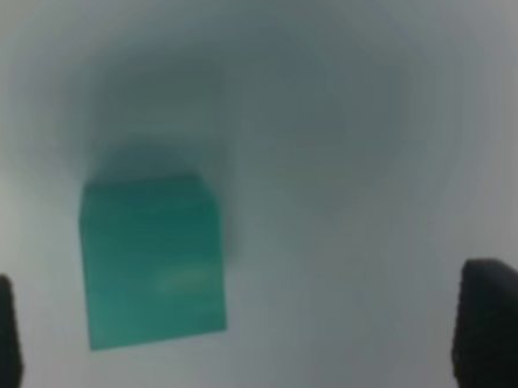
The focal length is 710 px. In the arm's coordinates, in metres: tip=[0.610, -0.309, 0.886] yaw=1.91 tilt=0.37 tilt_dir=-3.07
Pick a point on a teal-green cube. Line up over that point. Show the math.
Teal-green cube: pixel (149, 231)
Going straight down, the gripper lands at: (174, 216)
Error right in the image ≈ -0.007 m
Error up in the image ≈ -0.004 m
Image right, in the arm's axes = (cos(yaw), sin(yaw)) = (cos(1.91), sin(1.91)) = (-0.333, 0.943)
Image up, in the arm's axes = (-sin(yaw), cos(yaw)) = (-0.943, -0.333)
Move = error right × image right + error up × image up = -0.007 × (-0.333, 0.943) + (-0.004) × (-0.943, -0.333) = (0.006, -0.005) m
New position = tip + move = (0.610, -0.309) + (0.006, -0.005) = (0.616, -0.314) m
Distance to move = √(0.006² + (-0.005)²) = 0.008 m
Lined up before the move (within 0.02 m)? 0.008 < 0.02, so yes
